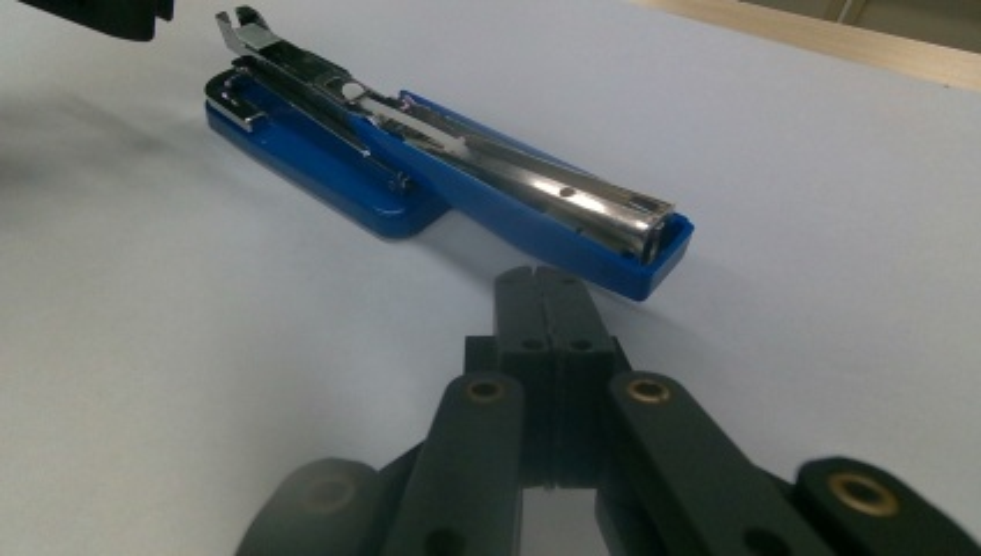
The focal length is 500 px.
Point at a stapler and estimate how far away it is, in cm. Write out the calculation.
Position in the image: (389, 156)
Endpoints: (403, 235), (459, 116)
Size in pixels = sqrt((459 - 403)^2 + (235 - 116)^2) = 132 px
Actual size ≈ 4.4 cm
Distance from the camera = focal length * actual size / size in pixels = 500 * 4.4 / 132 = 16.7 cm
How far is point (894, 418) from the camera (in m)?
0.127
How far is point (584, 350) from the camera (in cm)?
7.4
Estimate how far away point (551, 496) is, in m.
0.113
